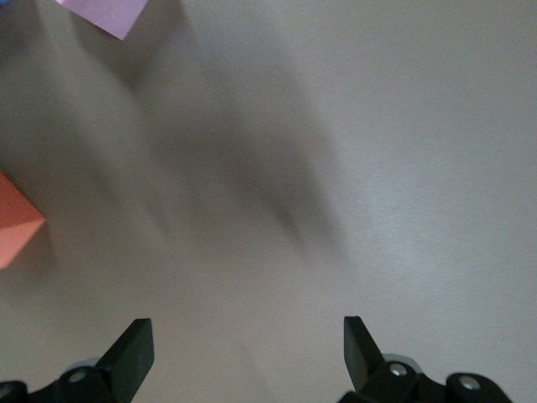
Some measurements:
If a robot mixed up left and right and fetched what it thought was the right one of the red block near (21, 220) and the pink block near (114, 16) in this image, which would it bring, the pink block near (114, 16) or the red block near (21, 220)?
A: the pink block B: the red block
B: the red block
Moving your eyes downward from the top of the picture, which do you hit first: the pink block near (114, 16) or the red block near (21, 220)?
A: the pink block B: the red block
A: the pink block
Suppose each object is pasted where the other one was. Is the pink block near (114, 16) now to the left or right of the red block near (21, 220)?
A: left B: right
A: left
